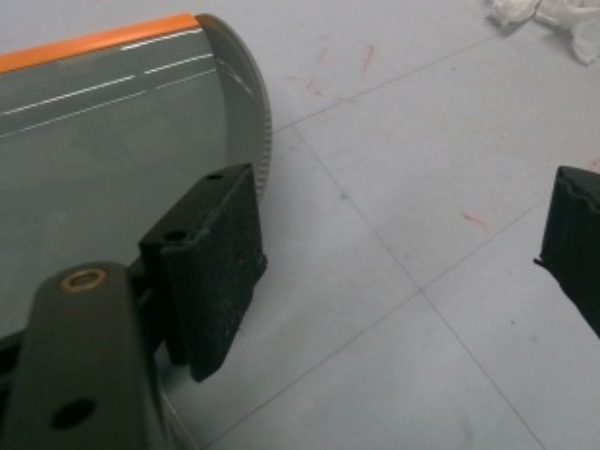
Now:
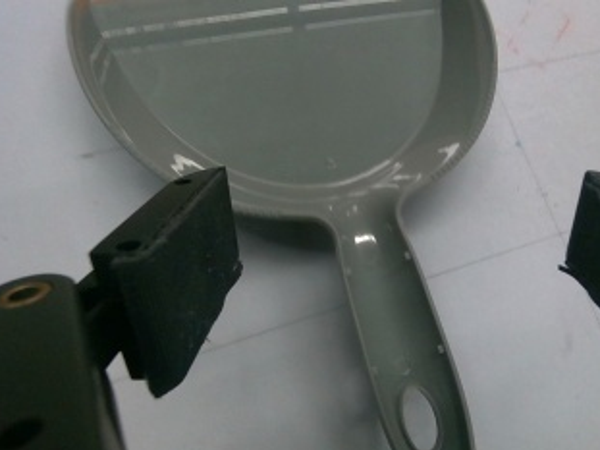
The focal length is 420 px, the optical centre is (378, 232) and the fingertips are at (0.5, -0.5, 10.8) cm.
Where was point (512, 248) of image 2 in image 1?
[362, 330]
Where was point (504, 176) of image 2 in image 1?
[334, 241]
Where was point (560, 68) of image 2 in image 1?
[374, 99]
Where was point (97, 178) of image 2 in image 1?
out of view
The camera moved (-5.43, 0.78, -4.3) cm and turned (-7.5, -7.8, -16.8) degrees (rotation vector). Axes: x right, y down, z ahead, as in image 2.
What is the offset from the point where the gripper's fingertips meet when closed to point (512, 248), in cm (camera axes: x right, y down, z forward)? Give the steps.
Match in image 1: (362, 330)
Lens distortion: small
Corrected for the turn = (362, 330) rotated by (7.5, 7.8, 16.8) degrees = (399, 274)
Disparity in x = 399 - 512 = -113 px
Pixels from centre = 399 - 378 = 21 px
Depth = (focal length × move right - pixels from centre × move ahead) / disparity = (420 × (-5.43) - 21 × (-4.3)) / (-113) = (-2280.6 - (-90.3)) / (-113) = -2190.3 / (-113) = 19.4 cm
Right of the camera = (x - centre x) × depth / focal length = (512 - 378) × 19.4 / 420 = 6.2 cm
Down from the camera = (y - centre y) × depth / focal length = (248 - 232) × 19.4 / 420 = 0.7 cm
Offset = (right, down, depth) - fingertips = (6.2, 0.7, 19.4) - (0.5, -0.5, 10.8) = (5.7, 1.2, 8.6) cm
If I closed now, would that point be between the fingertips? no
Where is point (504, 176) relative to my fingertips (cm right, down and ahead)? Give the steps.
Match in image 1: (334, 241)
Lens distortion: small
Corrected for the turn = (334, 241) rotated by (7.5, 7.8, 16.8) degrees = (398, 182)
Disparity in x = 398 - 504 = -106 px
Pixels from centre = 398 - 378 = 20 px
Depth = (focal length × move right - pixels from centre × move ahead) / disparity = (420 × (-5.43) - 20 × (-4.3)) / (-106) = (-2280.6 - (-86)) / (-106) = -2194.6 / (-106) = 20.7 cm
Right of the camera = (x - centre x) × depth / focal length = (504 - 378) × 20.7 / 420 = 6.2 cm
Down from the camera = (y - centre y) × depth / focal length = (176 - 232) × 20.7 / 420 = -2.8 cm
Offset = (right, down, depth) - fingertips = (6.2, -2.8, 20.7) - (0.5, -0.5, 10.8) = (5.7, -2.3, 9.9) cm
If I closed now, would that point be between the fingertips? no
